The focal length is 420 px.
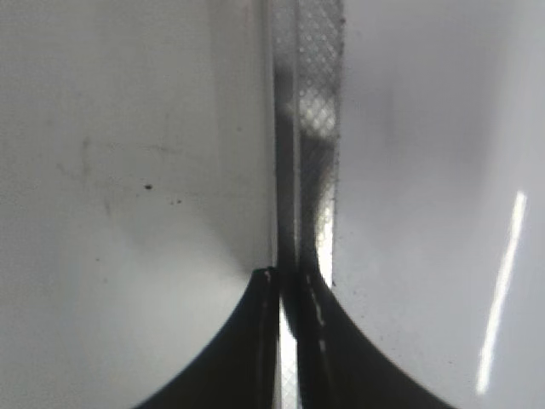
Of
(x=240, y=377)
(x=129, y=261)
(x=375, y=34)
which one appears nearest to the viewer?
(x=240, y=377)

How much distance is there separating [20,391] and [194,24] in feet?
0.400

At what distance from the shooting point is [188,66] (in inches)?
3.91

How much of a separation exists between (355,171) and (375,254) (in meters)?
0.027

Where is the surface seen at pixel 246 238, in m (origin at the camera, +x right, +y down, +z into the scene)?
(-0.007, 0.014, 0.119)

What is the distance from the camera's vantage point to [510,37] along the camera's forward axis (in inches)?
4.01

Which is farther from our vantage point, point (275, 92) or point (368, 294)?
point (368, 294)

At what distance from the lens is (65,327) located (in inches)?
4.91

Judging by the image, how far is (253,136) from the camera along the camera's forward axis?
0.108 meters

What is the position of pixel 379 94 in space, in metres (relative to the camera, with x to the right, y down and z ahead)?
(0.026, -0.024, 0.104)

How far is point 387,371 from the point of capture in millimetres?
72

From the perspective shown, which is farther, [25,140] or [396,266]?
[396,266]

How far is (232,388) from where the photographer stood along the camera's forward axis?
6.6 centimetres

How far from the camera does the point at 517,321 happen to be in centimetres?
13.8

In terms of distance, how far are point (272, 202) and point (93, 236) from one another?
5.0 cm

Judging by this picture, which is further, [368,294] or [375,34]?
[368,294]

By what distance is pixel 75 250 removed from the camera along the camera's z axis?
0.381ft

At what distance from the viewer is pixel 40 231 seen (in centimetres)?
11.3

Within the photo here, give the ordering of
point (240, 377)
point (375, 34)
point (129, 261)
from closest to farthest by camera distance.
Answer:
point (240, 377)
point (375, 34)
point (129, 261)

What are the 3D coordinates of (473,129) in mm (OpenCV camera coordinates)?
(53, -16, 111)

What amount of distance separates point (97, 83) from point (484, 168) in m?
0.102

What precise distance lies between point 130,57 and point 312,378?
0.079m
